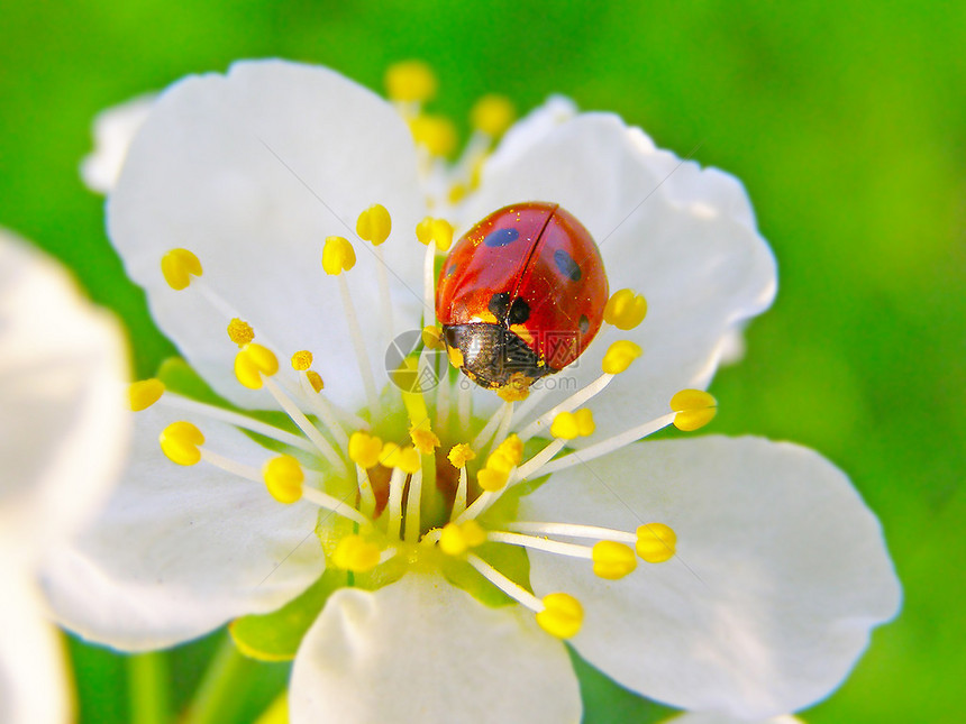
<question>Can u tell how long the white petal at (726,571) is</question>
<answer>Roughly 1.2 cm.</answer>
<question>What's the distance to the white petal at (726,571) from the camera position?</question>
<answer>5.1 cm.</answer>
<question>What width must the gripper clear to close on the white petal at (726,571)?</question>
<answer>Roughly 0.9 cm.</answer>
